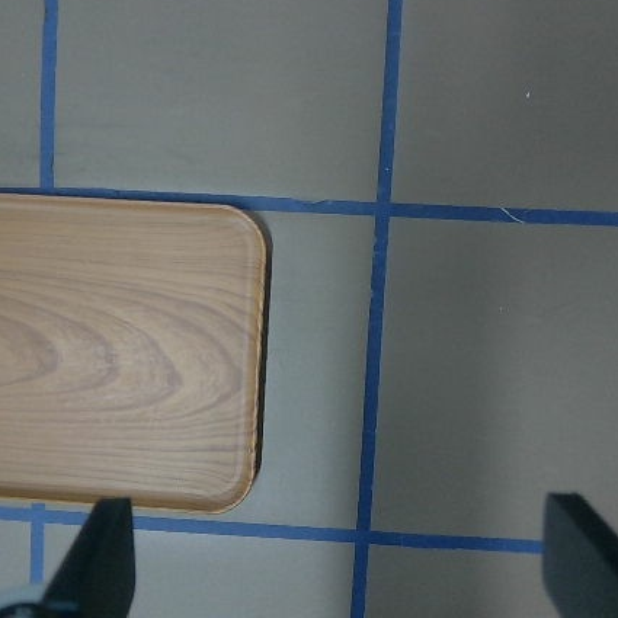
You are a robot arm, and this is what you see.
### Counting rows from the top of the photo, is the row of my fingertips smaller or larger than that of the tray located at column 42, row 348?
Larger.

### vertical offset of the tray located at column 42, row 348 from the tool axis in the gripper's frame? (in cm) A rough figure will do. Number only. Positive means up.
-4

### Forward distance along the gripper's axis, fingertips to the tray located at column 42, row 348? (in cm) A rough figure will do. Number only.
33

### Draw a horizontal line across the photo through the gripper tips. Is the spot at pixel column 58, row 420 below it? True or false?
False.

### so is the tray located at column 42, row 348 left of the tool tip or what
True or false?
True.

